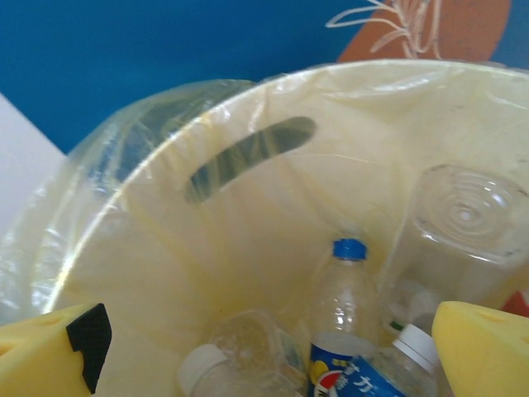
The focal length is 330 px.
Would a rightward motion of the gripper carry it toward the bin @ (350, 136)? Yes.
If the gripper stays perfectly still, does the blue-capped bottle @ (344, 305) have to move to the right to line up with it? No.
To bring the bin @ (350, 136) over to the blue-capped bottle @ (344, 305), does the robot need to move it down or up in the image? down
